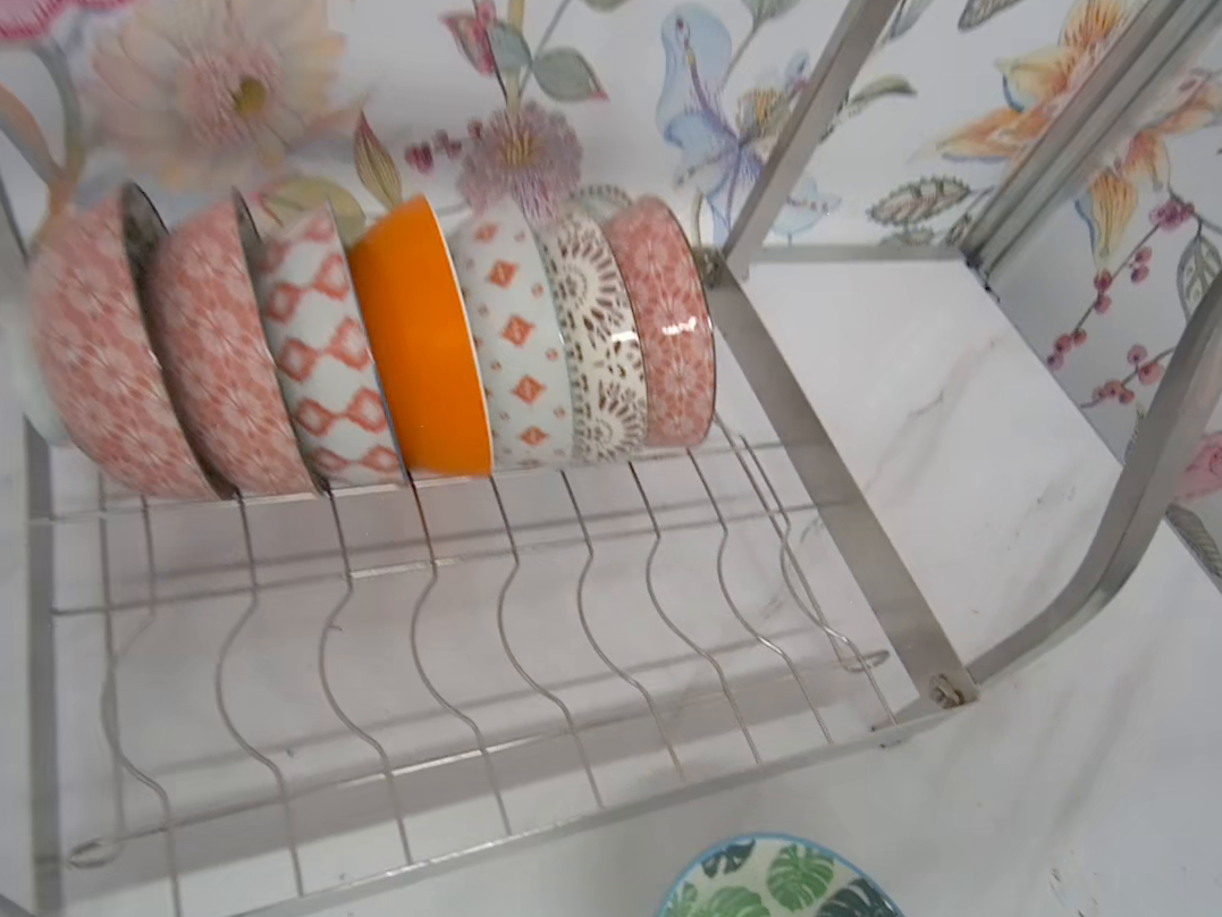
| camera-to-orange bowl located at x=398, y=258 distance | 289mm. |
| camera-to-dish rack located at x=346, y=689 distance | 337mm. |
| the orange bowl located at x=398, y=258 span across | 38mm. |
